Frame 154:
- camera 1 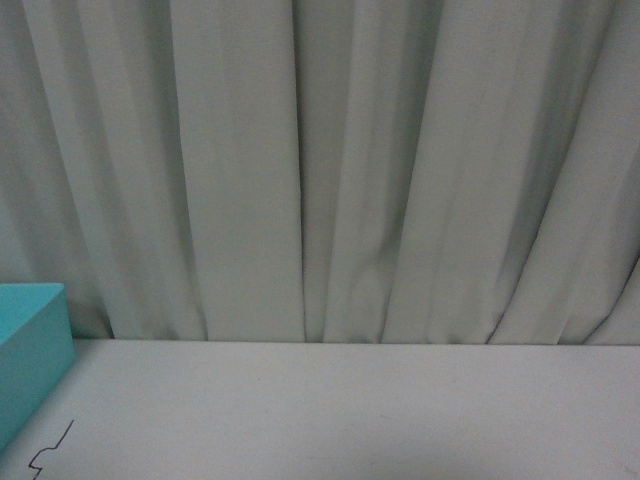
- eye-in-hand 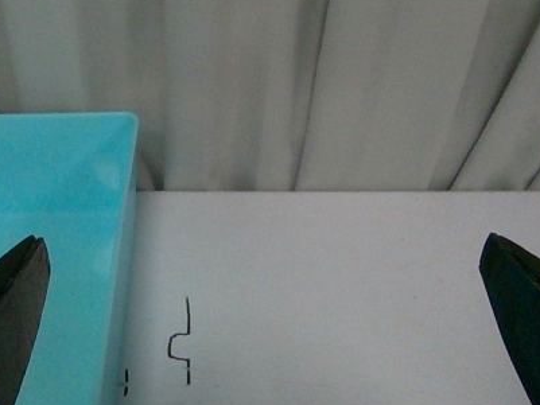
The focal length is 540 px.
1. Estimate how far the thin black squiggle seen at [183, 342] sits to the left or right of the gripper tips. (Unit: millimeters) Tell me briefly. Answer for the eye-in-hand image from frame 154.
Best guess: 26 millimeters to the left.
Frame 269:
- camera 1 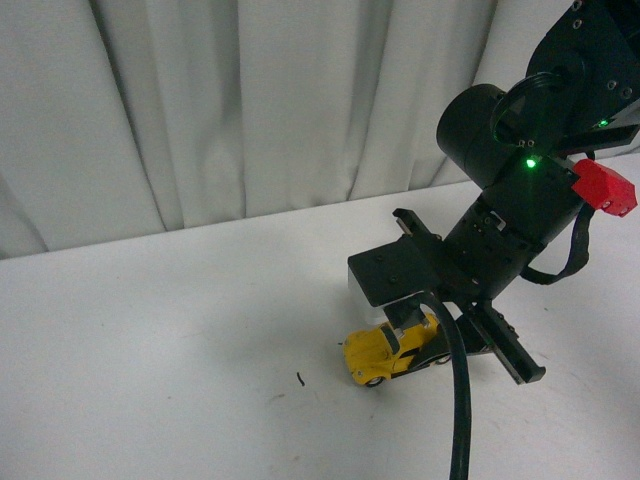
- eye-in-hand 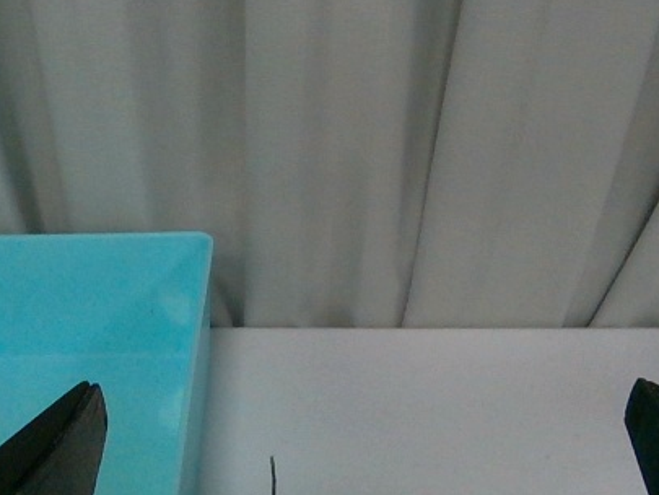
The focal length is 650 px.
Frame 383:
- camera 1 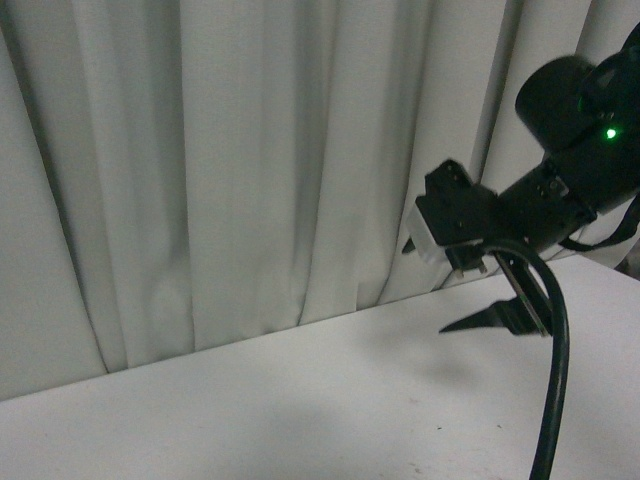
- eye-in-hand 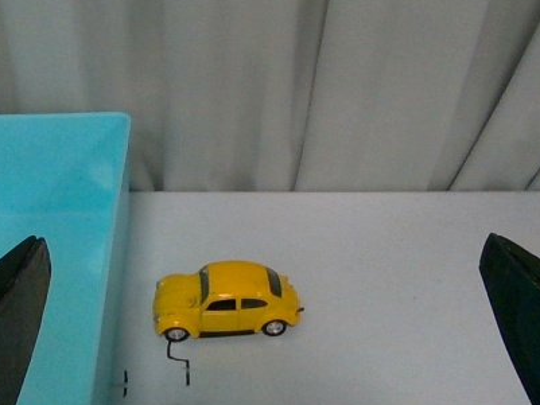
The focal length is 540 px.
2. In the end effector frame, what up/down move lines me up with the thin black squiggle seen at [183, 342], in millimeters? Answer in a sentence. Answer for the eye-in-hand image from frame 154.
Jog 256 millimeters down.
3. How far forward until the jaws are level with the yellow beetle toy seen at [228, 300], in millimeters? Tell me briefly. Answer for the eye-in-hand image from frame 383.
About 185 millimeters along the axis.
